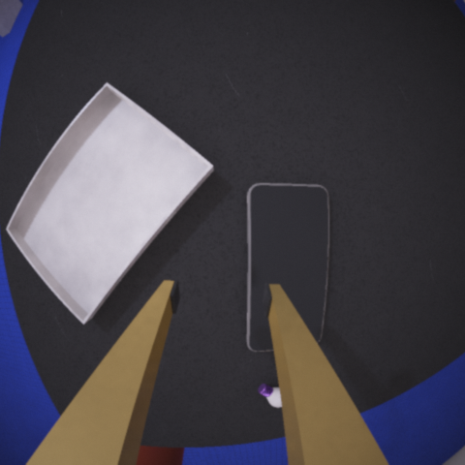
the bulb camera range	7.9 inches.
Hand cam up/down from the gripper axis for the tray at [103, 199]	Up.
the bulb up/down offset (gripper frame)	Down: 5.8 inches.
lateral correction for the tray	Left.
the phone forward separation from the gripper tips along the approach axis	2.7 inches.
